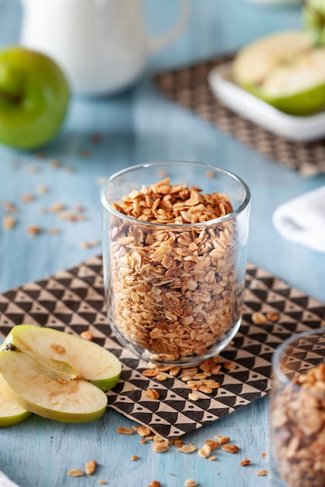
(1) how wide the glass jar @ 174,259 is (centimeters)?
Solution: 7.6
